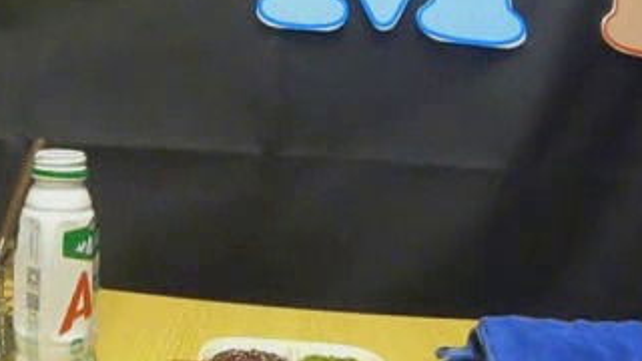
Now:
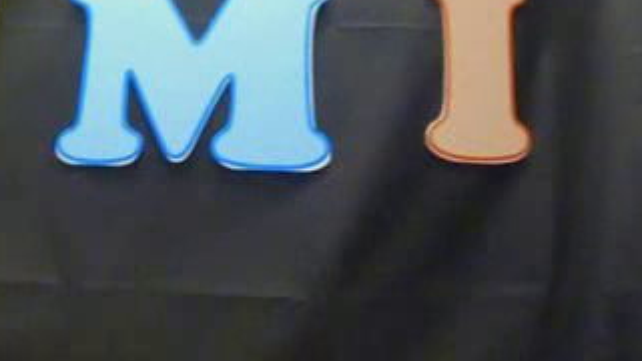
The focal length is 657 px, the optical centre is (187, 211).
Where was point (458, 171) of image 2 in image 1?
[624, 62]
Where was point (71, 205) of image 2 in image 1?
[269, 71]
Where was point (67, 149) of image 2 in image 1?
[269, 12]
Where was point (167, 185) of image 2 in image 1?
[371, 54]
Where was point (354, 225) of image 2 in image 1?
[541, 104]
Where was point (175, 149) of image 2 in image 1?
[382, 17]
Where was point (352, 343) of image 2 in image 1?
[538, 217]
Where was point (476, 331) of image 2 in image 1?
[635, 210]
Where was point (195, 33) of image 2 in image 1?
out of view
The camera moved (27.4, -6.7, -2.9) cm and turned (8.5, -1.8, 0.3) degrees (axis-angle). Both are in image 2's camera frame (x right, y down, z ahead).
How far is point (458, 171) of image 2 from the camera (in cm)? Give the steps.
Match in image 1: (624, 62)
Lens distortion: too large to triangulate
Depth by eye ≈ 75.1 cm
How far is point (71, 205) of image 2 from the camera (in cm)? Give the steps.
Match in image 1: (269, 71)
Lens distortion: too large to triangulate
Depth by eye ≈ 80.3 cm
